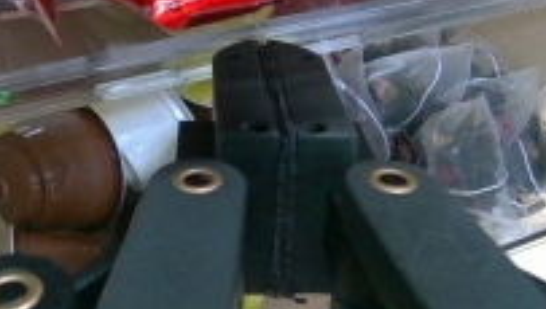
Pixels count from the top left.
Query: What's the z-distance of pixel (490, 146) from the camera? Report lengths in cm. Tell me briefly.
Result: The camera is separated from pixel (490, 146) by 26 centimeters.
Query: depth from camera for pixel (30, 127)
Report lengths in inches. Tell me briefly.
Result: Pixel (30, 127) has a depth from the camera of 8 inches.
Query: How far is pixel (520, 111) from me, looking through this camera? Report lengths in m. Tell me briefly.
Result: The range from the camera to pixel (520, 111) is 0.27 meters.
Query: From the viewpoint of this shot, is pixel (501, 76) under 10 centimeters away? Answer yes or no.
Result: no
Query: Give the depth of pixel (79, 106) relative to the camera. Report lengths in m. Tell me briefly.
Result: Pixel (79, 106) has a depth from the camera of 0.20 meters.
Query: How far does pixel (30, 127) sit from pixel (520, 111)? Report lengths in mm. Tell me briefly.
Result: Going straight from pixel (520, 111) to pixel (30, 127) covers 208 millimeters.
